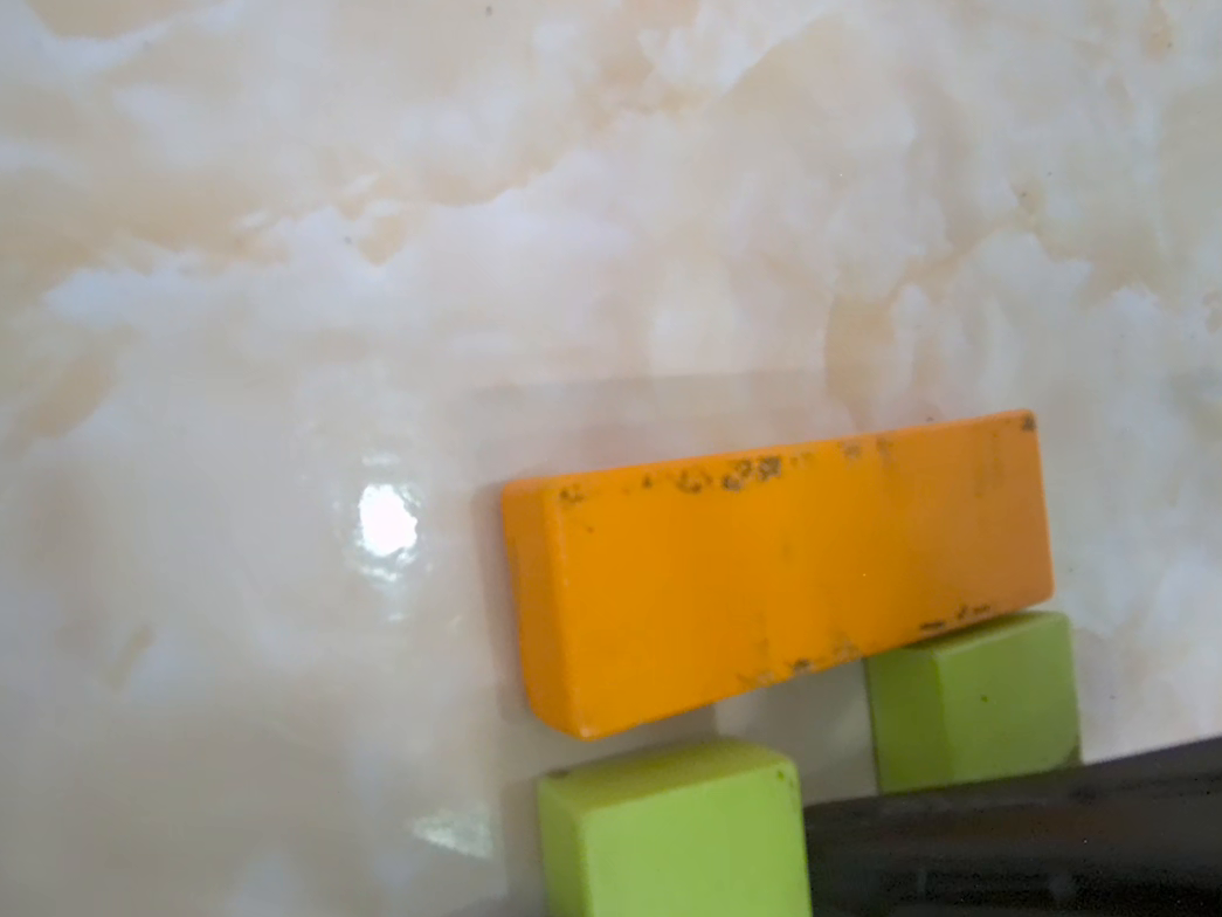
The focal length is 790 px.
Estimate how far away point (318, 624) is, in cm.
9.0
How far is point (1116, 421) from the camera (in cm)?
15.4
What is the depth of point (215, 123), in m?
0.087
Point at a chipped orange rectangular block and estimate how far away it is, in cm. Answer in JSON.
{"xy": [702, 577], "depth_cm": 9.5}
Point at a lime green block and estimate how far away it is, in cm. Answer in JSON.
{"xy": [671, 829], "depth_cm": 8.7}
